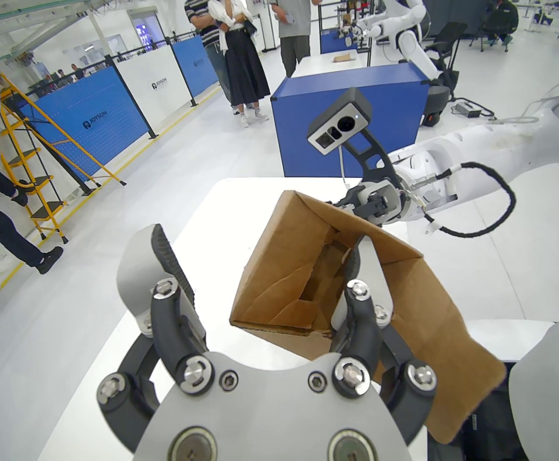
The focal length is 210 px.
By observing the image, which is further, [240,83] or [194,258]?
[240,83]

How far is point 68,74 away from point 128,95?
702 mm

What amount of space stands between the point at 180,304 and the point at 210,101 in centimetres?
497.0

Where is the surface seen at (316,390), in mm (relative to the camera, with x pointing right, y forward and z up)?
(13, 57, -43)

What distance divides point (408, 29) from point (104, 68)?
3.381 metres

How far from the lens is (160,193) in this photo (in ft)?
6.896

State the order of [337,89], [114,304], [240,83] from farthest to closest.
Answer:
[240,83]
[114,304]
[337,89]

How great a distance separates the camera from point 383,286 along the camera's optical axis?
9.4 centimetres

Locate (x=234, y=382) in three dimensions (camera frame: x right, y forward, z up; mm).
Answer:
(-11, 58, -42)

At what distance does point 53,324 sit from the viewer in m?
1.290

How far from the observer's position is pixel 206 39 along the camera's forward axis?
2034 mm

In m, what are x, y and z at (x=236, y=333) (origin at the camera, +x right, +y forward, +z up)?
(-0.066, 0.393, -0.185)

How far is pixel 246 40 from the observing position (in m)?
2.063

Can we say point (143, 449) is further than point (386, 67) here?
No

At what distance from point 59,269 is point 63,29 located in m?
4.456

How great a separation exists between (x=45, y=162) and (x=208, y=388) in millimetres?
3188

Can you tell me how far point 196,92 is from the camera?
3.972 m

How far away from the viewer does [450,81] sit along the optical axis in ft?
6.758

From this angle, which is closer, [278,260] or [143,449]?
[143,449]

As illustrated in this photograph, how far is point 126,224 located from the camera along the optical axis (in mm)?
1862

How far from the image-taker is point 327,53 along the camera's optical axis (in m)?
2.146

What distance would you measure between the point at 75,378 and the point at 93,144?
8.692ft

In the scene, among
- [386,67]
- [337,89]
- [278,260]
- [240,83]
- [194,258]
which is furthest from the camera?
[240,83]
